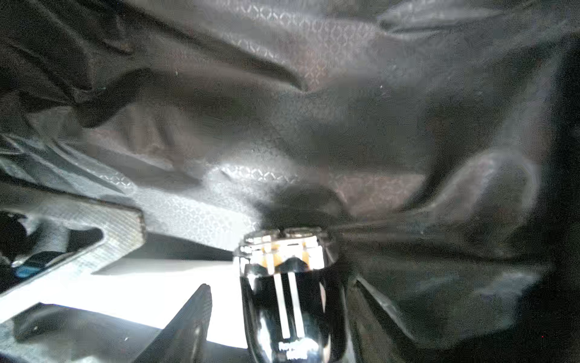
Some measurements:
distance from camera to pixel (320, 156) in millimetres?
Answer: About 110 millimeters.
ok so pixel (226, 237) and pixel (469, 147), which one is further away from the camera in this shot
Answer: Farther: pixel (226, 237)
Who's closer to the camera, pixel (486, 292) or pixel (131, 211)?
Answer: It's pixel (486, 292).
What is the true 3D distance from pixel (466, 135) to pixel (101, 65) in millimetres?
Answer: That's roughly 225 millimeters.
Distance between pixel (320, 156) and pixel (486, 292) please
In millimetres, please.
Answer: roughly 83 millimeters
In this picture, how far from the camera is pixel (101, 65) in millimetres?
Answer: The camera is 147 millimeters from pixel (101, 65).
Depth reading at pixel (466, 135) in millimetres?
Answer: About 87 millimeters from the camera.
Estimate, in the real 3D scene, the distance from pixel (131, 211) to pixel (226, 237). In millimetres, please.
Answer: 68 millimeters
